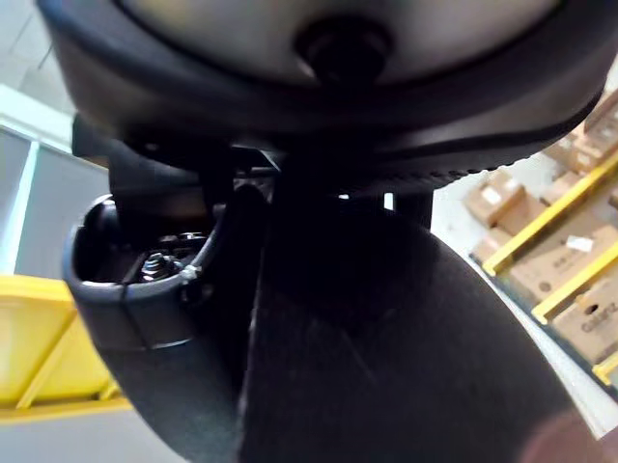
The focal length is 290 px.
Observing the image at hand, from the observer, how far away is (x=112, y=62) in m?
0.044

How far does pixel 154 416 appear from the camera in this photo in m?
0.074

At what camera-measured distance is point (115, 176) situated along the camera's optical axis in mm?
68

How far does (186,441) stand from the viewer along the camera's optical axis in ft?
0.248

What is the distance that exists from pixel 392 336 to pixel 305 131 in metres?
0.043

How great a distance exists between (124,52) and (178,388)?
67 mm

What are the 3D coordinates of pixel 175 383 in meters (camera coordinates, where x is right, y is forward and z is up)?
(-0.032, 0.066, -0.034)

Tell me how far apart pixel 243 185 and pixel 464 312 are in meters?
0.062

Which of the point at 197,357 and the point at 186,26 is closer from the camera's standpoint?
the point at 186,26

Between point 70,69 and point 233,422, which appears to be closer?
point 70,69

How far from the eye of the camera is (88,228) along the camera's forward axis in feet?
0.250

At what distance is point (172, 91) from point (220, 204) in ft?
0.093

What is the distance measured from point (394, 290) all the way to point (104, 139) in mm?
75

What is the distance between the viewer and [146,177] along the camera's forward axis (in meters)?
0.067

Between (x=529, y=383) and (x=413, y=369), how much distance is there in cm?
2.6

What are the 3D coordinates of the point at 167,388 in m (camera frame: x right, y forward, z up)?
(-0.034, 0.067, -0.035)

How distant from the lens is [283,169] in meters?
0.069

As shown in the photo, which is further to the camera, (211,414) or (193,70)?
(211,414)

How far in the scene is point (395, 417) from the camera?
48 mm

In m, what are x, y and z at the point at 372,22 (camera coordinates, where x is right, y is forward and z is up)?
(0.008, 0.042, 0.030)

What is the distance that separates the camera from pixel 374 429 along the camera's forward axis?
0.152 ft
